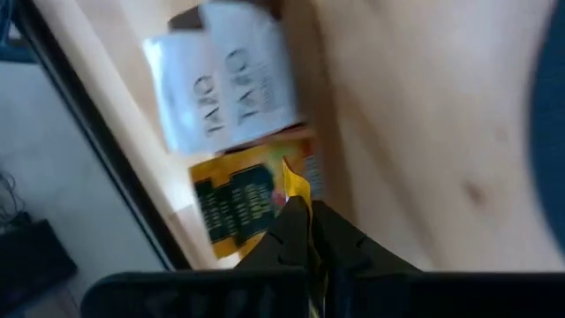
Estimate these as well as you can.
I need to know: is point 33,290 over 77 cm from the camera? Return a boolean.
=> true
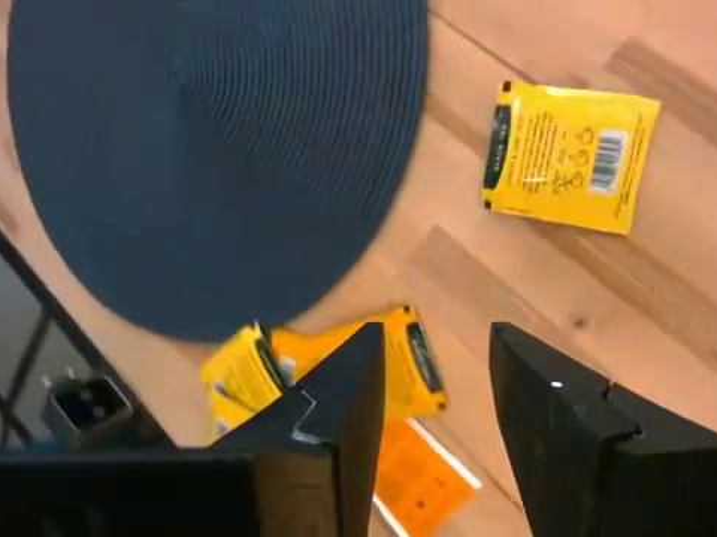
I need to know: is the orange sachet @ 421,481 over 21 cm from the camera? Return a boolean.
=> true
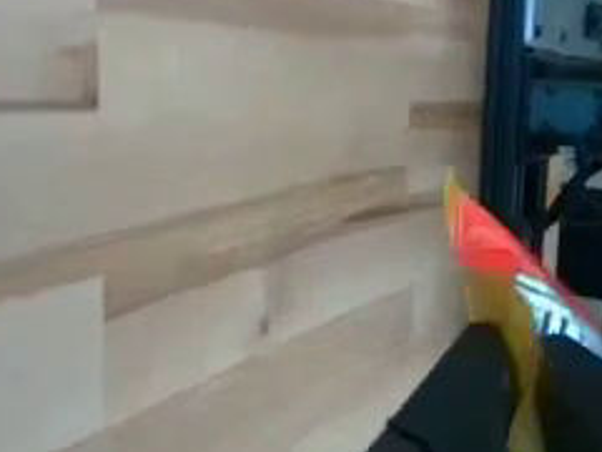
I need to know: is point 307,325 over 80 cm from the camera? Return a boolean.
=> false
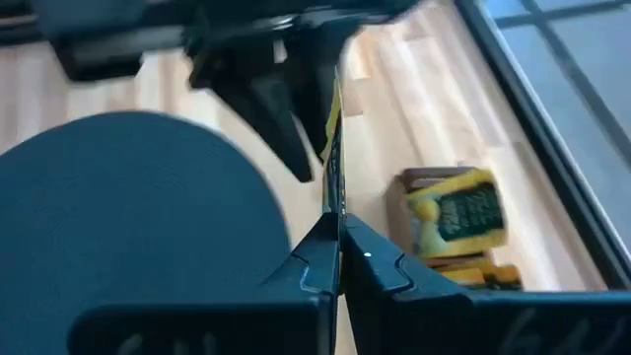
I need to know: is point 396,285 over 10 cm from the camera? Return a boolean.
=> false
